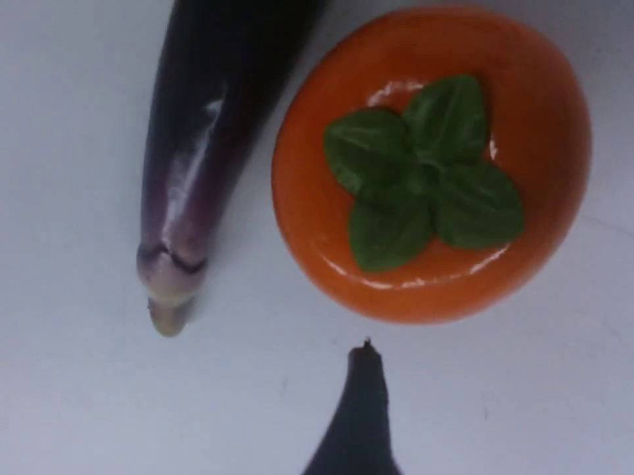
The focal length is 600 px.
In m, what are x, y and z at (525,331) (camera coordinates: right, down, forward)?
(0.072, 0.033, 0.211)

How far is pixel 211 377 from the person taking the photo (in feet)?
0.790

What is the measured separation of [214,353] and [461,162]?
134 millimetres

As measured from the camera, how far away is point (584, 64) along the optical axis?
198mm

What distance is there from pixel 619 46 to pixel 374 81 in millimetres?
91

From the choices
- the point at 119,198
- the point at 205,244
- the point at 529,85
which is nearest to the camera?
the point at 529,85

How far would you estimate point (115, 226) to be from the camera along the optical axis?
0.796ft

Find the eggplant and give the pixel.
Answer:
(205, 152)

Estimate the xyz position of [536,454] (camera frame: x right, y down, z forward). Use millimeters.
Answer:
(78, 77, 214)

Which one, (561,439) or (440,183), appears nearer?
(440,183)

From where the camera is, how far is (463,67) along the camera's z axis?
150mm

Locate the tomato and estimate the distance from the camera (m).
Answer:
(428, 164), 0.154 m

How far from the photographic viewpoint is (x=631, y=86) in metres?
0.196

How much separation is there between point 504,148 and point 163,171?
0.109m

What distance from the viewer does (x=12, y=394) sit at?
26.4cm

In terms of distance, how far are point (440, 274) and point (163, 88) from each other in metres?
0.111

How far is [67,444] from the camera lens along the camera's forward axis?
0.261 meters

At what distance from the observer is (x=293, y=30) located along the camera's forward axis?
0.618 ft

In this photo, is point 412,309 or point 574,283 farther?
point 574,283
